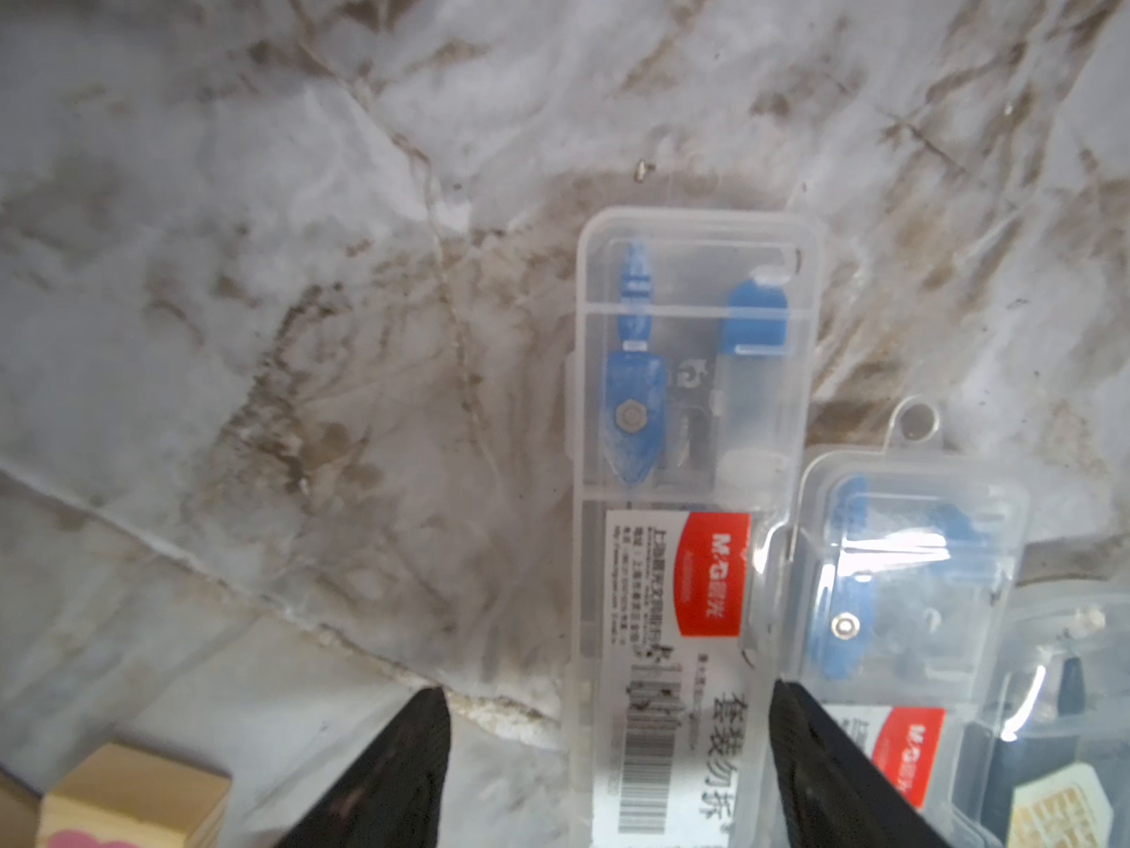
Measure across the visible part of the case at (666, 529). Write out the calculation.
Actual size ~ 4.6 cm
Opposite edges: (574, 523), (786, 538)
Size in pixels = sqrt((786 - 574)**2 + (538 - 523)**2) = 213 px
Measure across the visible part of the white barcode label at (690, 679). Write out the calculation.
Actual size ~ 3.0 cm
Opposite edges: (599, 678), (745, 680)
Size in pixels = sqrt((745 - 599)**2 + (680 - 678)**2) = 146 px
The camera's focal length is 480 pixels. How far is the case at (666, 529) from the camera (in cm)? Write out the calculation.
Depth = focal length * actual size / size in pixels = 480 * 4.6 / 213 = 10.4 cm
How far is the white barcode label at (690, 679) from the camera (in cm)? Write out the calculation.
Depth = focal length * actual size / size in pixels = 480 * 3.0 / 146 = 9.9 cm
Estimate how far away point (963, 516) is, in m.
0.103
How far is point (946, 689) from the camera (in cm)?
10.3
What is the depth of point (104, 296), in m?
0.093
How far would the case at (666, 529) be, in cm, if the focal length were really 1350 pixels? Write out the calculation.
Depth = focal length * actual size / size in pixels = 1350 * 4.6 / 213 = 29.2 cm
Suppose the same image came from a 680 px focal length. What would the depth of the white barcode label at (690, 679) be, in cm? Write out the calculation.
Depth = focal length * actual size / size in pixels = 680 * 3.0 / 146 = 14.0 cm
